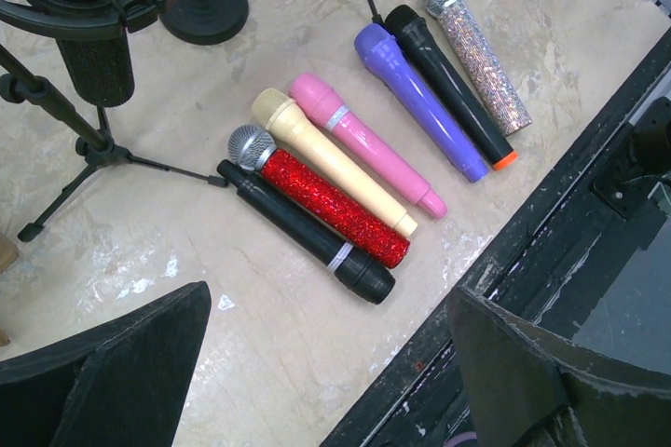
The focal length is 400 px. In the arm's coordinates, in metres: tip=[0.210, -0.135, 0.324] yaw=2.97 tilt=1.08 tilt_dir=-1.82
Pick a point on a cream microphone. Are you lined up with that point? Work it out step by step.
Cream microphone: pixel (278, 114)
Where the gripper would land, going straight down: (302, 312)
Gap right in the picture ≈ -0.035 m
Gap up in the picture ≈ 0.211 m
Picture right, in the arm's axes = (cos(yaw), sin(yaw)) = (cos(2.97), sin(2.97)) = (-0.985, 0.171)
Picture up, in the arm's axes = (-sin(yaw), cos(yaw)) = (-0.171, -0.985)
Move = gap right × picture right + gap up × picture up = -0.035 × (-0.985, 0.171) + 0.211 × (-0.171, -0.985) = (-0.002, -0.214) m
Goal = tip + move = (0.210, -0.135) + (-0.002, -0.214) = (0.208, -0.349) m
Length of the move = √((-0.002)² + (-0.214)²) = 0.214 m
Lined up (within 0.02 m)? 0.214 ≥ 0.02, so no
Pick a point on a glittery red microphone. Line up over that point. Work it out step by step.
Glittery red microphone: pixel (253, 153)
Where the gripper would land, going straight down: (302, 312)
Gap right in the picture ≈ -0.058 m
Gap up in the picture ≈ 0.165 m
Picture right, in the arm's axes = (cos(yaw), sin(yaw)) = (cos(2.97), sin(2.97)) = (-0.985, 0.171)
Picture up, in the arm's axes = (-sin(yaw), cos(yaw)) = (-0.171, -0.985)
Move = gap right × picture right + gap up × picture up = -0.058 × (-0.985, 0.171) + 0.165 × (-0.171, -0.985) = (0.029, -0.172) m
Goal = tip + move = (0.210, -0.135) + (0.029, -0.172) = (0.239, -0.307) m
Length of the move = √(0.029² + (-0.172)²) = 0.174 m
Lined up before moving (within 0.02 m)? 0.174 ≥ 0.02, so no
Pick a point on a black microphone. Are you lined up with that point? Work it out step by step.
Black microphone: pixel (363, 275)
Where the gripper would land, going straight down: (302, 312)
Gap right in the picture ≈ 0.062 m
Gap up in the picture ≈ 0.038 m
Picture right, in the arm's axes = (cos(yaw), sin(yaw)) = (cos(2.97), sin(2.97)) = (-0.985, 0.171)
Picture up, in the arm's axes = (-sin(yaw), cos(yaw)) = (-0.171, -0.985)
Move = gap right × picture right + gap up × picture up = 0.062 × (-0.985, 0.171) + 0.038 × (-0.171, -0.985) = (-0.068, -0.027) m
Goal = tip + move = (0.210, -0.135) + (-0.068, -0.027) = (0.142, -0.162) m
Length of the move = √((-0.068)² + (-0.027)²) = 0.073 m
Lined up (within 0.02 m)? 0.073 ≥ 0.02, so no
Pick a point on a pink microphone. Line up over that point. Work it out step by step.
Pink microphone: pixel (314, 95)
Where the gripper would land, going straight down: (302, 312)
Gap right in the picture ≈ 0.005 m
Gap up in the picture ≈ 0.241 m
Picture right, in the arm's axes = (cos(yaw), sin(yaw)) = (cos(2.97), sin(2.97)) = (-0.985, 0.171)
Picture up, in the arm's axes = (-sin(yaw), cos(yaw)) = (-0.171, -0.985)
Move = gap right × picture right + gap up × picture up = 0.005 × (-0.985, 0.171) + 0.241 × (-0.171, -0.985) = (-0.046, -0.237) m
Goal = tip + move = (0.210, -0.135) + (-0.046, -0.237) = (0.164, -0.372) m
Length of the move = √((-0.046)² + (-0.237)²) = 0.241 m
Lined up before moving (within 0.02 m)? 0.241 ≥ 0.02, so no
